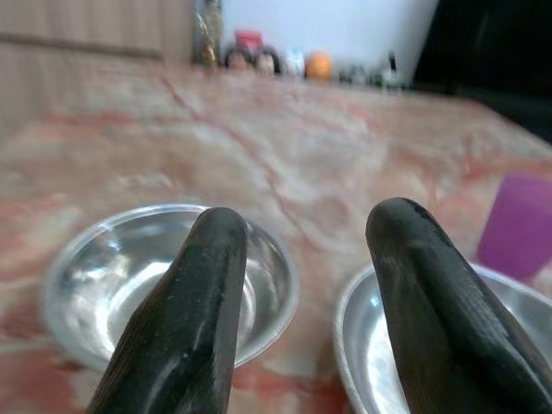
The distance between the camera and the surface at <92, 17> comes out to 864 millimetres.
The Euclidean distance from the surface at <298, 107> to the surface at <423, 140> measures 230 millimetres.
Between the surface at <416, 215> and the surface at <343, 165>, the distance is 420 millimetres.
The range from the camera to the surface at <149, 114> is 565 millimetres.
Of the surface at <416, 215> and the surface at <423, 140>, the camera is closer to the surface at <416, 215>.
